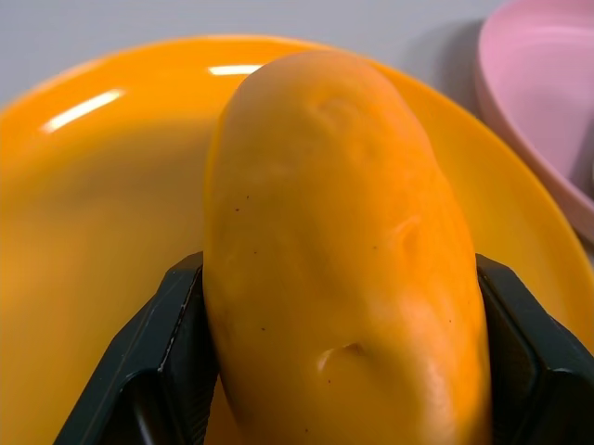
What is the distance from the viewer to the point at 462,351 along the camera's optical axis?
0.061 meters

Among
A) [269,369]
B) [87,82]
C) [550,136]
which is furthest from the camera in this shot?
[550,136]

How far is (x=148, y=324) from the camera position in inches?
2.50

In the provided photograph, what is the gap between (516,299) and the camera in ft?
0.224

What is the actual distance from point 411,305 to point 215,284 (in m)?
0.034

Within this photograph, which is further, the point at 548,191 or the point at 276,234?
the point at 548,191

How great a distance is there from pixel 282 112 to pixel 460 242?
42mm

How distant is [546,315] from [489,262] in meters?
0.016

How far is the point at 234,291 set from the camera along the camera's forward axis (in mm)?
63

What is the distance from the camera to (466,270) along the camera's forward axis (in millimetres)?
68

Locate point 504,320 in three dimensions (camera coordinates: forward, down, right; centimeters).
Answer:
(6.5, 1.7, 3.7)

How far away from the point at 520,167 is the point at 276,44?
106 millimetres

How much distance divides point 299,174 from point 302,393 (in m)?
0.036

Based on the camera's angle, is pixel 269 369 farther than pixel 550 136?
No

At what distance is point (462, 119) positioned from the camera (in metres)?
0.145

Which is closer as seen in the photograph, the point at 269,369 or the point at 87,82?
the point at 269,369

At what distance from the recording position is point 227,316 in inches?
2.54

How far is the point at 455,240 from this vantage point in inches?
2.64

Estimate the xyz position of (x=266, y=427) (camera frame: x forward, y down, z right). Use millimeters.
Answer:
(62, 35, -5)

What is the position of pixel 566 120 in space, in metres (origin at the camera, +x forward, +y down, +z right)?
(0.171, -0.049, 0.128)

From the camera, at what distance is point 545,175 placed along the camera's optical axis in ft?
0.450

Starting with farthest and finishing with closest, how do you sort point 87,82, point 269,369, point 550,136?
point 550,136
point 87,82
point 269,369

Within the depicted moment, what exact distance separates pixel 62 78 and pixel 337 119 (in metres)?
0.107
